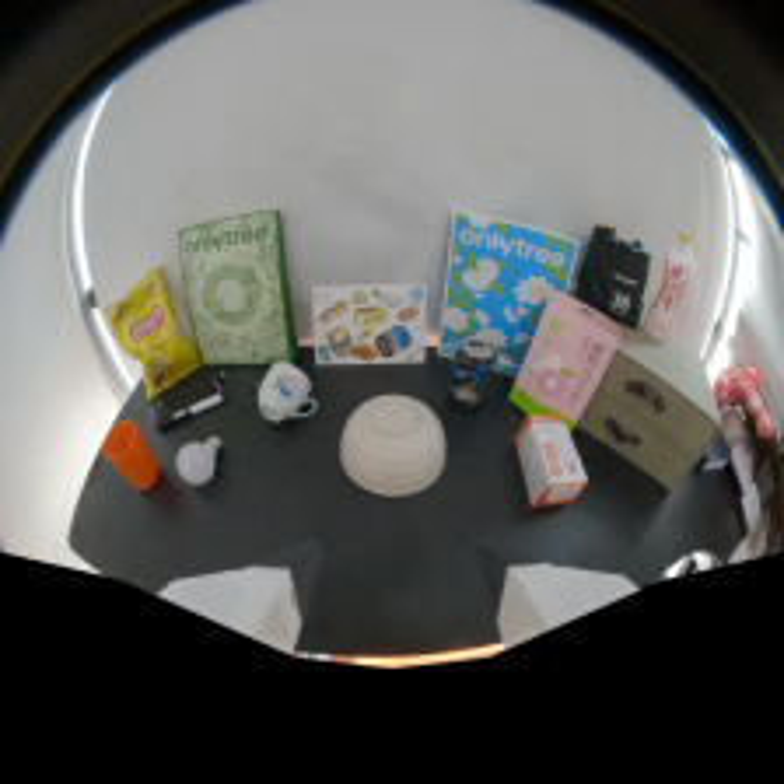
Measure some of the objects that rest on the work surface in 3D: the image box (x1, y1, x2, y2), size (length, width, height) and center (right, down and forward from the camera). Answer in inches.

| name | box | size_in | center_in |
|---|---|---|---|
| white light bulb | [175, 438, 220, 486] | [3.0, 1.8, 2.3] | [-10.0, 3.8, 13.8] |
| orange and white box | [514, 413, 588, 508] | [4.5, 2.7, 2.3] | [8.2, 3.9, 14.5] |
| white bowl | [340, 396, 444, 497] | [5.0, 4.0, 2.9] | [0.0, 2.8, 14.9] |

